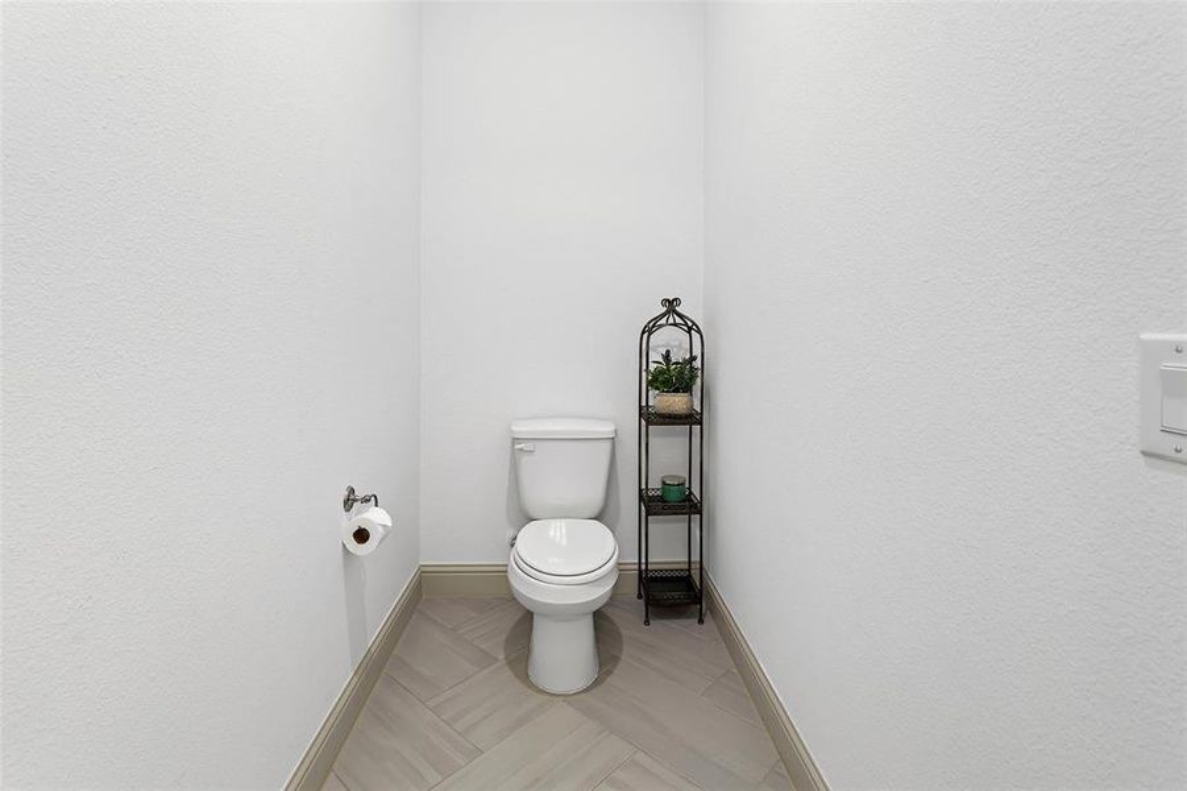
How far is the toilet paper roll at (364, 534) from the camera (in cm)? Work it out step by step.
Endpoints: (382, 508), (348, 552)
Actual span ≈ 14.2 cm
Apparent span = √((382 - 348)² + (552 - 508)²) = 56 px
Focal length ≈ 580 px
Distance from the camera = focal length · actual span / apparent span = 580 · 14.2 / 56 = 147.1 cm
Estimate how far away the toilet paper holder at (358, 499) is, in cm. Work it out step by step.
Endpoints: (342, 499), (378, 499)
Actual span ≈ 9.7 cm
Apparent span = 378 - 342 = 36 px
Distance from the camera = focal length · actual span / apparent span = 580 · 9.7 / 36 = 156.3 cm
